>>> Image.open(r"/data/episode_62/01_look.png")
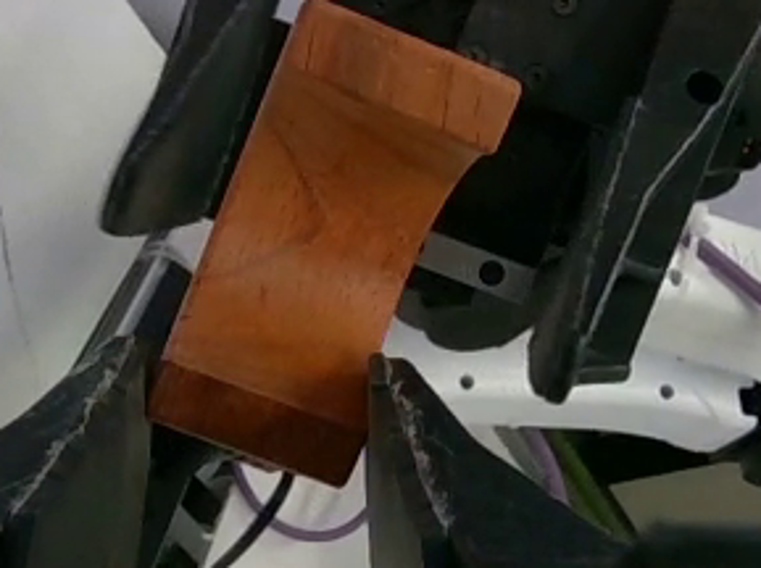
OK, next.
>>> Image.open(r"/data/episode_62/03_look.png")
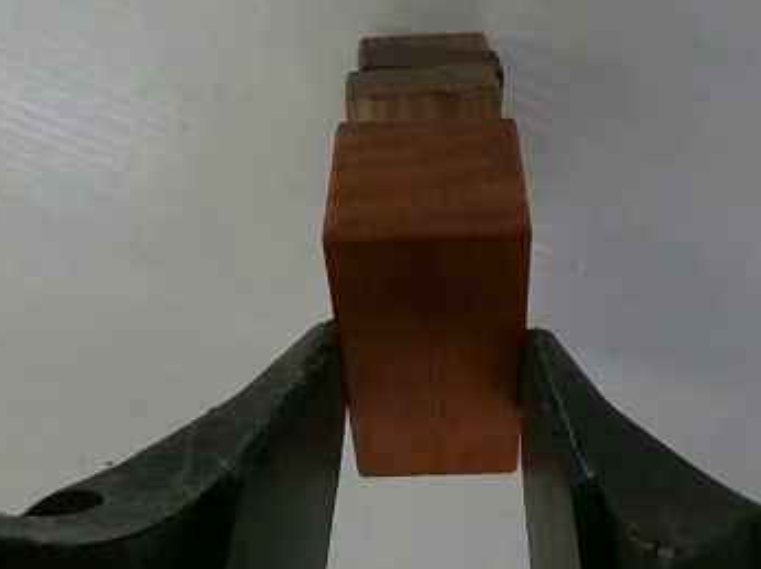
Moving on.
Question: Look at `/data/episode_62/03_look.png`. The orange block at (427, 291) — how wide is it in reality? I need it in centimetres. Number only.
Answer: 2.9

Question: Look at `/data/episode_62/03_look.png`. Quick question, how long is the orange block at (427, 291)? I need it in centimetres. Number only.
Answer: 6.3

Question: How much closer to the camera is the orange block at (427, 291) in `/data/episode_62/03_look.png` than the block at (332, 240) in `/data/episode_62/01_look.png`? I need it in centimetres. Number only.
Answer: 2.0

